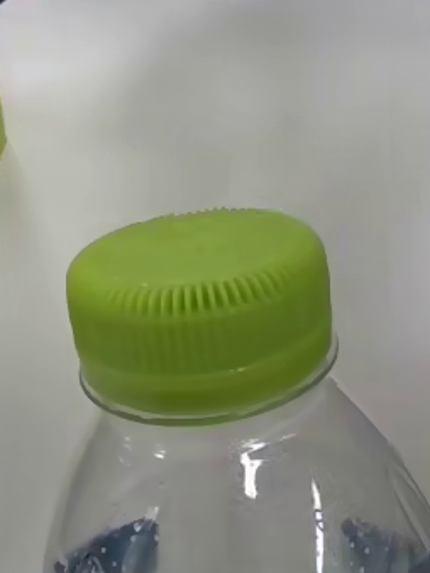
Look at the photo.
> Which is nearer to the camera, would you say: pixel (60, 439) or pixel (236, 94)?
Pixel (60, 439).
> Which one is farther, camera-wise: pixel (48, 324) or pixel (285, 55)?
Pixel (285, 55).
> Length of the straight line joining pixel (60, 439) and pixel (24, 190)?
~0.236 m.
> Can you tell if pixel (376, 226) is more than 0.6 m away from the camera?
No.
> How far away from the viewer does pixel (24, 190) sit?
~0.532 m.
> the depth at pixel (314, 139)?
~0.590 m.
